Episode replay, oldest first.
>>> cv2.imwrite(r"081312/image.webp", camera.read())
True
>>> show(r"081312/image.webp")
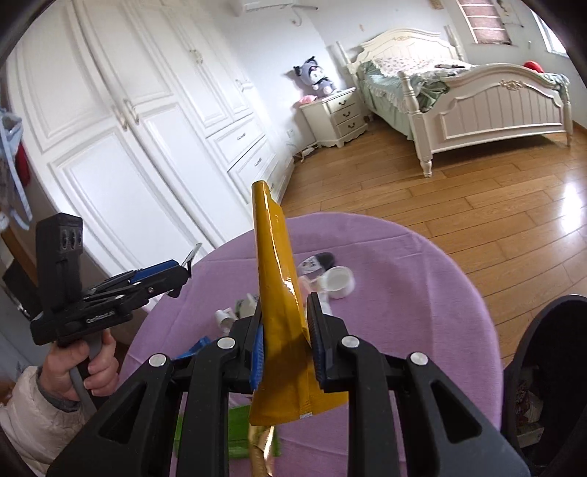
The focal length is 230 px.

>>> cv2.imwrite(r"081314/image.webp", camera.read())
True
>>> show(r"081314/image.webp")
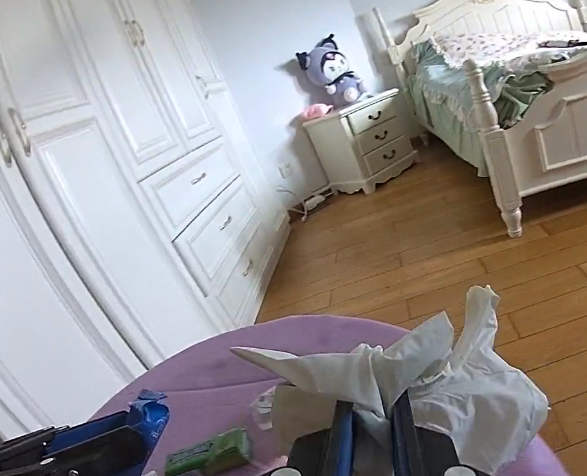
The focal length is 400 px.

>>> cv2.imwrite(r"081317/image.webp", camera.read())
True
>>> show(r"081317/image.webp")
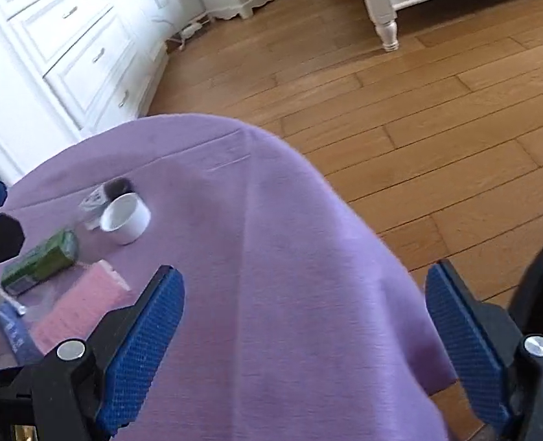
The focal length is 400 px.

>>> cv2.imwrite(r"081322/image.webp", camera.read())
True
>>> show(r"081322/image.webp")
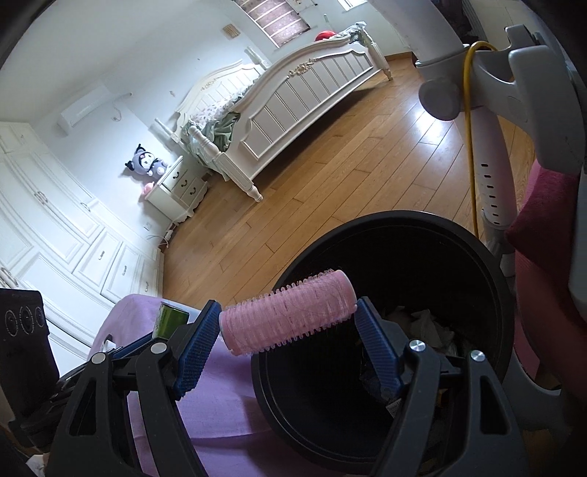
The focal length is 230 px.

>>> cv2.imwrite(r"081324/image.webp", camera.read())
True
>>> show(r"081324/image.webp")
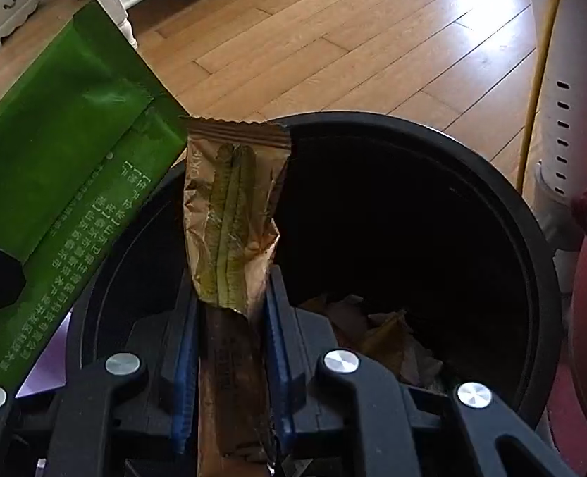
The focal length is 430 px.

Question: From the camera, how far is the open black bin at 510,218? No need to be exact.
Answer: 22 cm

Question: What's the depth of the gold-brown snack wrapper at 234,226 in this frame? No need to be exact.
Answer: 11 cm

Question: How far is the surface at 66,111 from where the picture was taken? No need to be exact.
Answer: 11 cm

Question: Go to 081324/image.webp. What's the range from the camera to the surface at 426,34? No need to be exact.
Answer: 103 cm

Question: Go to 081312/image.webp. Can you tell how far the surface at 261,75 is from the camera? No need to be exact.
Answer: 209 cm

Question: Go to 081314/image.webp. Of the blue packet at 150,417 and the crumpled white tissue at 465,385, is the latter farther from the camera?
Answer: no

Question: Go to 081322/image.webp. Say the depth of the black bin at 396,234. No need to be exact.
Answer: 25 cm

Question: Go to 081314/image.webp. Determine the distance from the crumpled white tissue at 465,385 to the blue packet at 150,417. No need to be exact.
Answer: 13 cm

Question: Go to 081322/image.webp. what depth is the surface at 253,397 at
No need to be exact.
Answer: 24 cm

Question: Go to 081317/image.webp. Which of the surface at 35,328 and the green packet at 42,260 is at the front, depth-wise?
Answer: the surface at 35,328

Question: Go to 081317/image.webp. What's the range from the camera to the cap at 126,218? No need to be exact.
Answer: 28 cm

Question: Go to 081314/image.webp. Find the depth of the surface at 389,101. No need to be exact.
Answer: 264 cm

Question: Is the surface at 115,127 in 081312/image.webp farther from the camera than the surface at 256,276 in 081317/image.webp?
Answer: yes

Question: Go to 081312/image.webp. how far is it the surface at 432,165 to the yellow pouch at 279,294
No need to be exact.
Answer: 168 cm

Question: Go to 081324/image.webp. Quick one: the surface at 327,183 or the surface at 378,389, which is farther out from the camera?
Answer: the surface at 327,183

